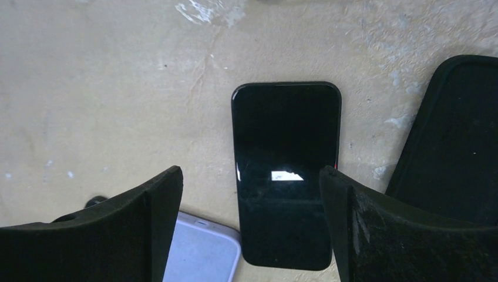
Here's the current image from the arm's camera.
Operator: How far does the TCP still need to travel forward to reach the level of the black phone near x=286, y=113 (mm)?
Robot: Estimated 39 mm.
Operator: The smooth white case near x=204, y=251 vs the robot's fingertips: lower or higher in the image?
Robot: In the image, the smooth white case near x=204, y=251 appears lower than the robot's fingertips.
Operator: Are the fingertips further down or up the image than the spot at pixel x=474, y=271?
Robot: In the image, the fingertips appear further up.
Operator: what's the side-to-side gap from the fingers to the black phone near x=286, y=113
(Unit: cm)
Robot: That's 2.3 cm right.
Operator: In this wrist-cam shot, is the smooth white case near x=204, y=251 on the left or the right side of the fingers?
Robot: left
